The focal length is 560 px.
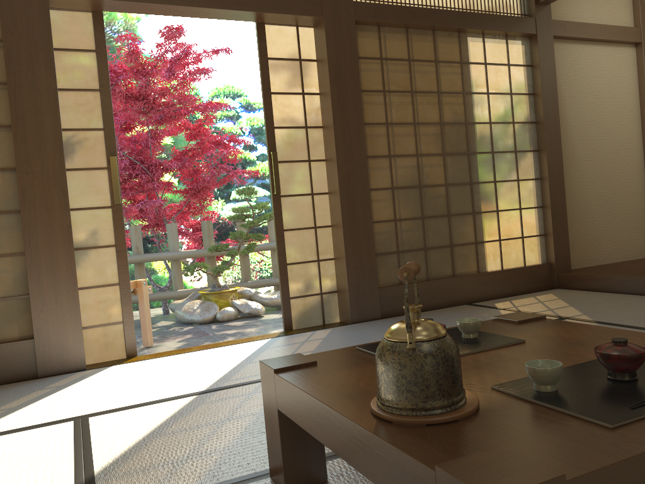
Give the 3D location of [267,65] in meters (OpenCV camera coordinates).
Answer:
(-0.40, -1.28, 4.03)

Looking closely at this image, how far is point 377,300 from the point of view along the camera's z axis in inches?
164

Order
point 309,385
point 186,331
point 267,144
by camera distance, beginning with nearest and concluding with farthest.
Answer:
point 309,385 → point 267,144 → point 186,331

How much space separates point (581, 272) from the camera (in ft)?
15.7

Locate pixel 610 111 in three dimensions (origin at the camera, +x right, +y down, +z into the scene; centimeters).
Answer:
(275, -125, 532)

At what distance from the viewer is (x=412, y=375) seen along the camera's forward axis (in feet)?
3.46

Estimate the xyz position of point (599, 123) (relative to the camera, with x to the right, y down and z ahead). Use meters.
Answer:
(2.61, -1.11, 5.26)

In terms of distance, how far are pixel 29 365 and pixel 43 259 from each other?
63cm

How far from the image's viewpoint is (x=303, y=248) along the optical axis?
4.15m

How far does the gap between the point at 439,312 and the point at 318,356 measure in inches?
105

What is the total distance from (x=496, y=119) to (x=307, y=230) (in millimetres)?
1958

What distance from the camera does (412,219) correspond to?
4405 mm

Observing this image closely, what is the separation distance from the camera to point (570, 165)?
5100mm

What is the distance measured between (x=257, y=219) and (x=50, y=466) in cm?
408

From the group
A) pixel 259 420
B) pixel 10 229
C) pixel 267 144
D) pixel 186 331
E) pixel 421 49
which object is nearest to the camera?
pixel 259 420

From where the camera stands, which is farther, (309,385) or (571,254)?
(571,254)

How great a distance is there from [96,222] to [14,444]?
1.71 meters

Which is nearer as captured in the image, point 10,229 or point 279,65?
point 10,229

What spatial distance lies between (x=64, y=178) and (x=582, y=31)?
4549 millimetres

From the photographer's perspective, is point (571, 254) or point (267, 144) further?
point (571, 254)

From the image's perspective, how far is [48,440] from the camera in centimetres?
215

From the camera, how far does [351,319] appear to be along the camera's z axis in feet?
13.4

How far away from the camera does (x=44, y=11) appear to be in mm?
3272
